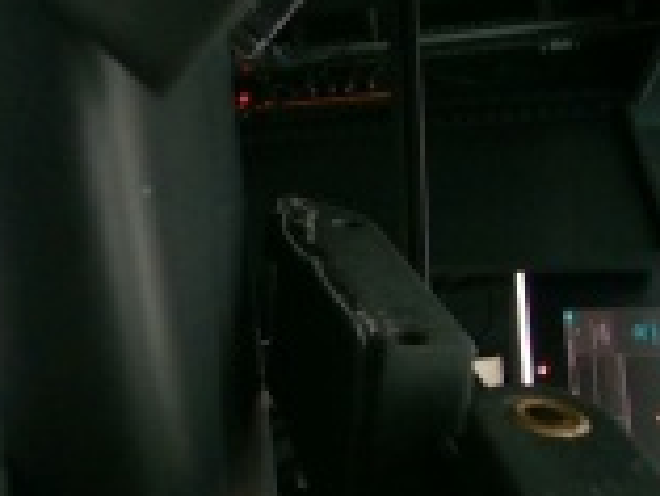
[request] Need depth of the point at (401, 460) from the camera.
(A) 0.078 m
(B) 0.144 m
[reply] A
[request] Need depth of the case at (107, 241) from the camera.
(A) 0.028 m
(B) 0.058 m
(C) 0.041 m
(D) 0.084 m
[reply] B
[request] Need depth of the point at (620, 195) from the camera.
(A) 1.774 m
(B) 0.921 m
(C) 3.413 m
[reply] A
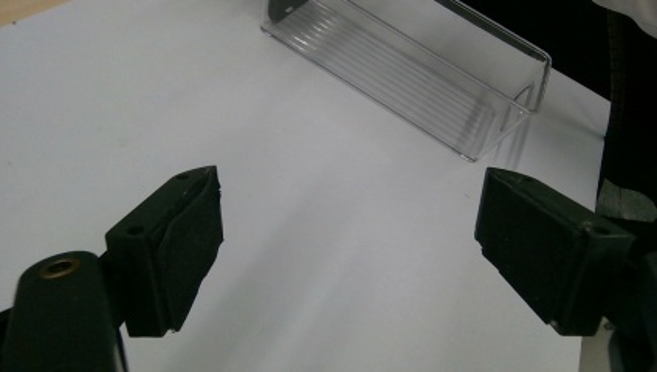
[request] Need depth of the tray at (433, 76) from the camera.
(A) 0.769 m
(B) 1.607 m
(C) 3.359 m
(D) 0.368 m
[reply] D
[request] Need depth of the point at (113, 259) from the camera.
(A) 0.066 m
(B) 0.035 m
(C) 0.010 m
(D) 0.019 m
[reply] A
[request] Need depth of the point at (61, 129) from the camera.
(A) 0.231 m
(B) 2.197 m
(C) 1.036 m
(D) 0.489 m
[reply] A
